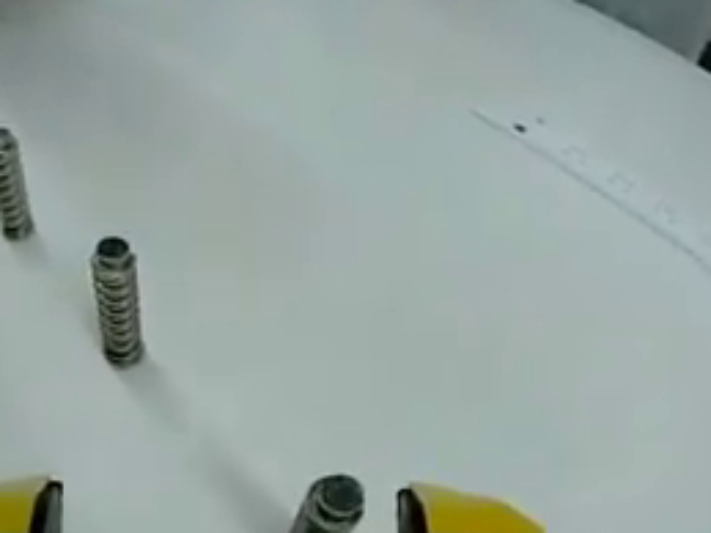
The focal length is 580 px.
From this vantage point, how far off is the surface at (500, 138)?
The camera is 428 millimeters from the surface at (500, 138).
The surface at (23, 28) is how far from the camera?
Depth: 437 millimeters.
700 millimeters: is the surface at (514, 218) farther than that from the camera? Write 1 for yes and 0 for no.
0
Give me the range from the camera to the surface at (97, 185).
Close to 293 millimeters.
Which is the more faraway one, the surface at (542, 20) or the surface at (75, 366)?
It would be the surface at (542, 20).
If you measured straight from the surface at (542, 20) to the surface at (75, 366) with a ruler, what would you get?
Close to 757 millimeters.
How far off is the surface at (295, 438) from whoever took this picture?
212 millimeters from the camera.
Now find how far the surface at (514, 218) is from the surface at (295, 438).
My estimate is 206 millimeters.
